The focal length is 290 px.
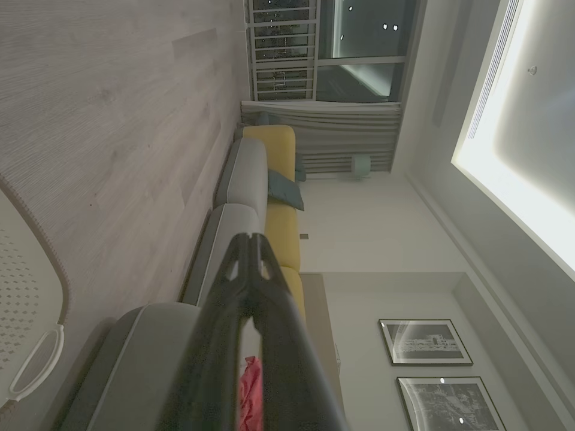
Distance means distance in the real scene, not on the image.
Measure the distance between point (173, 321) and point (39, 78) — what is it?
2.130ft

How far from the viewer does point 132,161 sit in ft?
3.14

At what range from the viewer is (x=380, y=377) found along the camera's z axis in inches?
100.23

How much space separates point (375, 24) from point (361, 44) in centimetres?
29.7

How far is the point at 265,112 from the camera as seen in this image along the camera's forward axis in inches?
155.99

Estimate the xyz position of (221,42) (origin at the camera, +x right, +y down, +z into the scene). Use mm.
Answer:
(-617, -1610, 2593)

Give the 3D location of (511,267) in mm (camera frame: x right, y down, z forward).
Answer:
(2192, 513, 3049)

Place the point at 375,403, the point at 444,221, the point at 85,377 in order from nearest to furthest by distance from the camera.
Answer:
the point at 85,377 < the point at 375,403 < the point at 444,221

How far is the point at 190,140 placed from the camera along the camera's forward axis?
5.414ft

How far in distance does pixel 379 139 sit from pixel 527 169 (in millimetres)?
1835

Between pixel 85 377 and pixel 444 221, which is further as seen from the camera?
pixel 444 221

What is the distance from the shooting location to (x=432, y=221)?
3846 millimetres

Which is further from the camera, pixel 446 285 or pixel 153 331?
pixel 446 285

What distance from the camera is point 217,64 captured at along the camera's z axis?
2.42 m

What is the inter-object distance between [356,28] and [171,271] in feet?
14.24

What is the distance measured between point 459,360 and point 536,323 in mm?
760

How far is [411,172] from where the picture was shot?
4.87 m

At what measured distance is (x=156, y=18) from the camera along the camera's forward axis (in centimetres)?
114.8

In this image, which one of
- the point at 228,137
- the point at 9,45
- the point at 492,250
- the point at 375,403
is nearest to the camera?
the point at 9,45

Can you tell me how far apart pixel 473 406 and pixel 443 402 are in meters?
0.23

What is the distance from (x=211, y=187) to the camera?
216.9 cm

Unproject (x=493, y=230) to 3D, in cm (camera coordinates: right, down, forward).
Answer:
(219.0, 15.4, 330.6)

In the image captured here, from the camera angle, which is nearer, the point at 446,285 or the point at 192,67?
the point at 192,67
